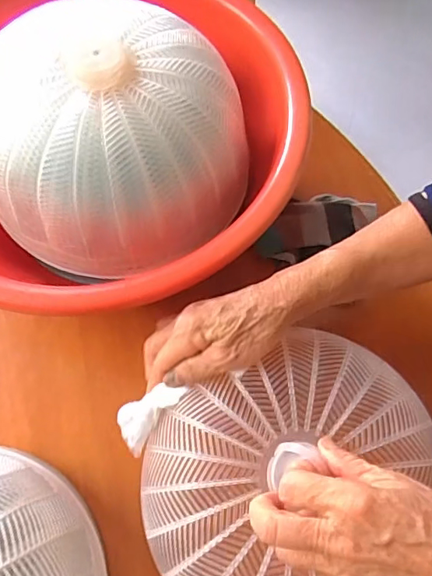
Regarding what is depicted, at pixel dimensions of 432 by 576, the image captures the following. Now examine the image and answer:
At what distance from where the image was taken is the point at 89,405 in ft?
1.566

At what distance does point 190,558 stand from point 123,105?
1.048 ft

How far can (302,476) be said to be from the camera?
0.295 m

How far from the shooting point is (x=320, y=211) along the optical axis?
48.6 centimetres

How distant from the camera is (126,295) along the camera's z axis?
15.08 inches

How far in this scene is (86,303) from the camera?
38.3 cm

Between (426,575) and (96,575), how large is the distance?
24.6 centimetres

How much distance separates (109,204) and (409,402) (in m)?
0.272

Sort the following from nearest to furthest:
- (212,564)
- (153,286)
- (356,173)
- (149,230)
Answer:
(212,564), (153,286), (149,230), (356,173)

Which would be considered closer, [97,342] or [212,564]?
[212,564]

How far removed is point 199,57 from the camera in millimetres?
414

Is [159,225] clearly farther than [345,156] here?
No

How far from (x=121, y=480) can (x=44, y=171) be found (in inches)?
10.43

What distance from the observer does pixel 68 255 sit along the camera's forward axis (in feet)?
1.468

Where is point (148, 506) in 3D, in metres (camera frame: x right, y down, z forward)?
(-0.046, 0.153, 0.364)

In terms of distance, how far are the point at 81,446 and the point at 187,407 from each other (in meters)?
0.146

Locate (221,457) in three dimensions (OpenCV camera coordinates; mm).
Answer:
(5, 114, 346)

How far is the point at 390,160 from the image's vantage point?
1433 mm

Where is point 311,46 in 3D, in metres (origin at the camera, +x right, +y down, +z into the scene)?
(0.295, -0.736, 1.499)

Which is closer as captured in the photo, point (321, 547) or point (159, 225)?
point (321, 547)

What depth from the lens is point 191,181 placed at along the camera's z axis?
16.21 inches

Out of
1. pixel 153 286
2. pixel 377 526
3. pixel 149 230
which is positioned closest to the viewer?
pixel 377 526

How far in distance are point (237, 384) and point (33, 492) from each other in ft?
0.583
